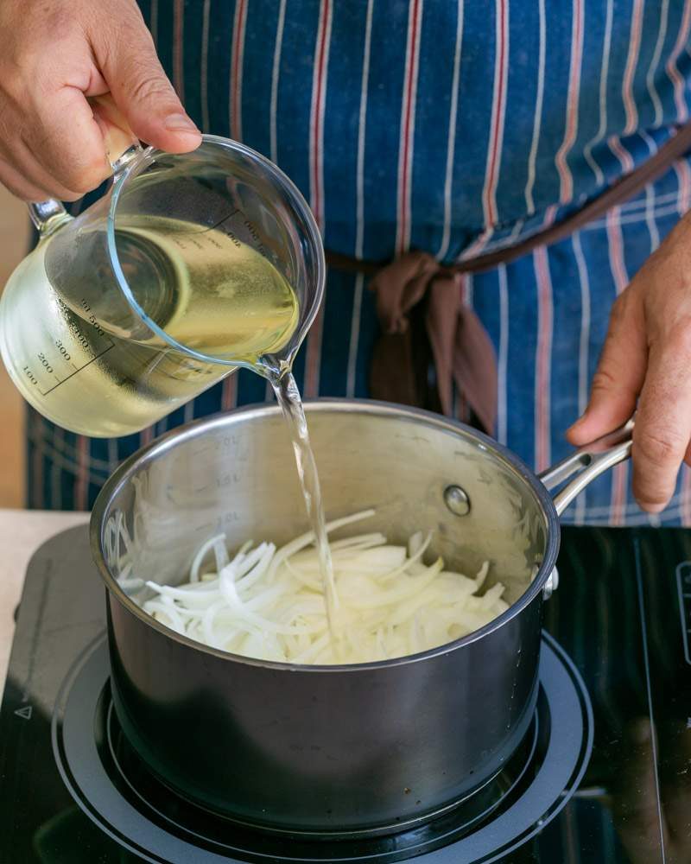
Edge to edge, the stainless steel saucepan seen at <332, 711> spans 185 mm.
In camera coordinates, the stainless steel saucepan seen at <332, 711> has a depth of 694 mm.
